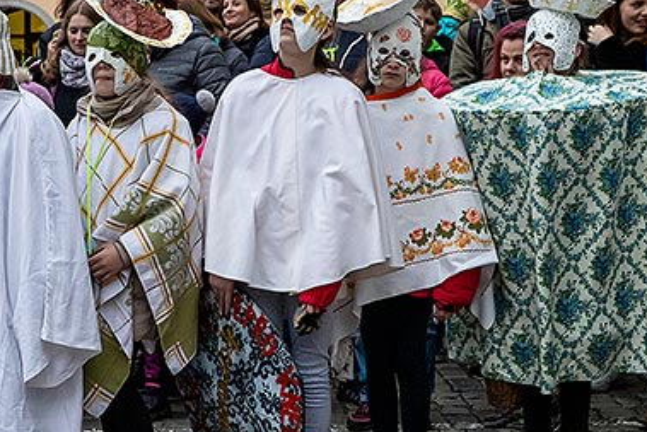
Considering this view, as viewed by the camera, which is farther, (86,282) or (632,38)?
(632,38)

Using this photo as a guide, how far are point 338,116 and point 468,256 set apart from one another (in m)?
0.77

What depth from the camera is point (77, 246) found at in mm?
5408

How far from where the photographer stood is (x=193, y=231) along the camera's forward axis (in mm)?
5691

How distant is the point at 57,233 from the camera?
212 inches

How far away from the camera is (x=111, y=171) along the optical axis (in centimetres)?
562

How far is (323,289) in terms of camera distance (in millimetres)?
5497

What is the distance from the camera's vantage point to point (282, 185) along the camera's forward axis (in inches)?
218

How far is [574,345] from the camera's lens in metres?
6.03

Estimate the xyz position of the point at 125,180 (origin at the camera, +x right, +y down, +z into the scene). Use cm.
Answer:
(-68, -12, 560)

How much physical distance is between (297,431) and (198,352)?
1.61 feet

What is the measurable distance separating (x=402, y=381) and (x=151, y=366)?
231 centimetres

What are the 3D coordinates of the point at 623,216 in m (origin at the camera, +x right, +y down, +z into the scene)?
(1.11, 0.00, 6.11)

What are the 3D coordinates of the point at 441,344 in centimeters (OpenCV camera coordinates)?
(66, 72, 924)

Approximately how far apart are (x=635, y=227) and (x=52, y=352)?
221 cm

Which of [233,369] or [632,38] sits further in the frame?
[632,38]

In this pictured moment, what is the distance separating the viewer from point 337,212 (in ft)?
18.0

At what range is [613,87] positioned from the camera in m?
6.09

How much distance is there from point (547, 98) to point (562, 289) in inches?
27.7

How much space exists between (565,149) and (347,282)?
0.97 meters

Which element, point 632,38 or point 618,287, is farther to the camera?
point 632,38
